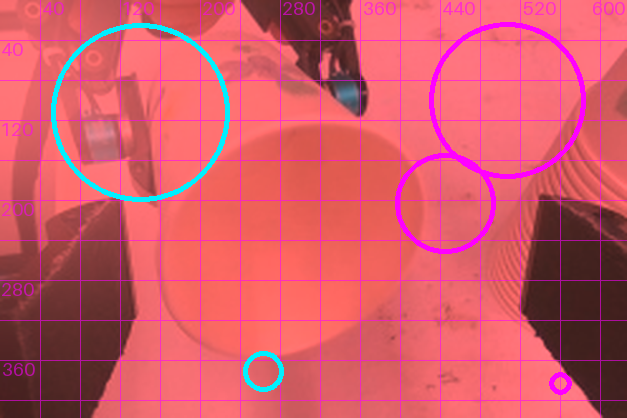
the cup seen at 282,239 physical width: 6.2 cm
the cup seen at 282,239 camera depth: 17.5 cm
